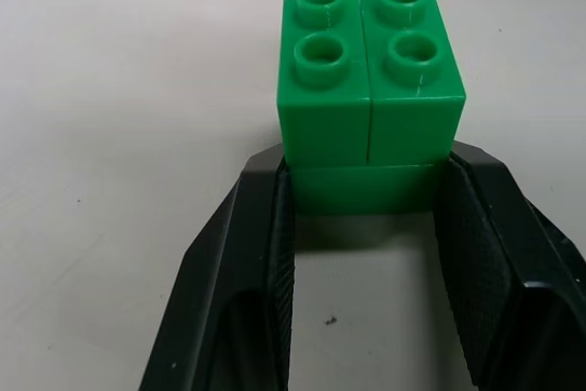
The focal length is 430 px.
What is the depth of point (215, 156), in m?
0.099
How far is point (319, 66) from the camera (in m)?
0.074
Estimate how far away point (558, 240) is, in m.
0.067
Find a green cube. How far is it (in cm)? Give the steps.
Position in the image: (363, 79)
Edge pixels: (276, 98), (465, 95)
Apparent size = √((465 - 276)² + (98 - 95)²) = 189 px
Actual size ≈ 3.3 cm
Distance from the camera = focal length · actual size / apparent size = 430 · 3.3 / 189 = 7.5 cm
